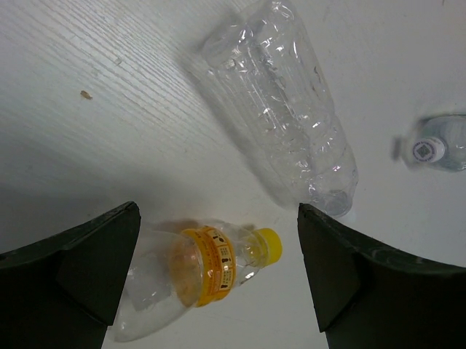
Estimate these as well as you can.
[INFO] the yellow-capped bottle offset from gripper (L/R): 18 millimeters left.
[INFO] the yellow-capped bottle distance from viewpoint: 197 millimeters.
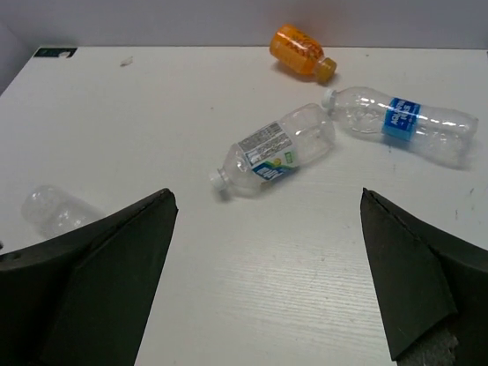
[INFO] the blue-labelled bottle at [435, 132] offset from gripper (L/R): 221 millimeters right.
[INFO] the blue-labelled bottle at [435, 132] distance from viewpoint: 485 millimeters.
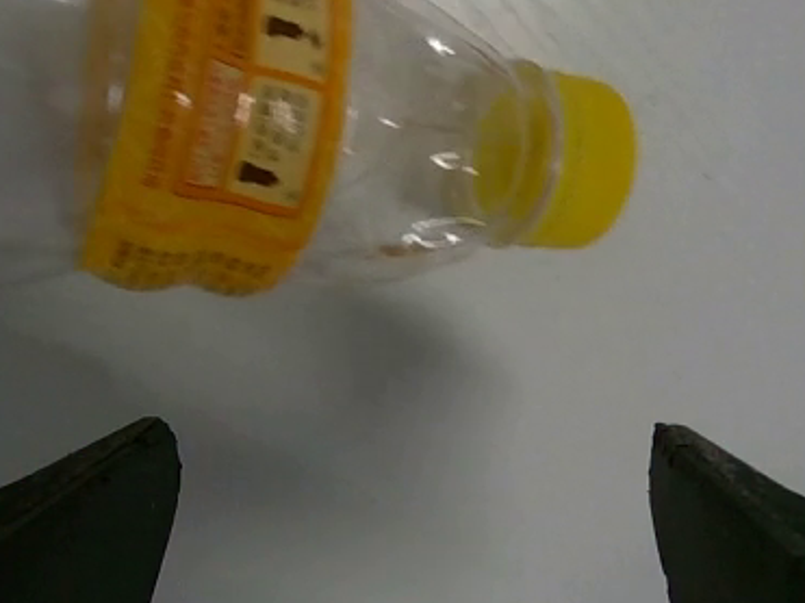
[INFO] the yellow-capped bottle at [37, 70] offset from gripper (L/R): 64 millimeters left.
[INFO] the yellow-capped bottle distance from viewpoint: 145 millimeters.
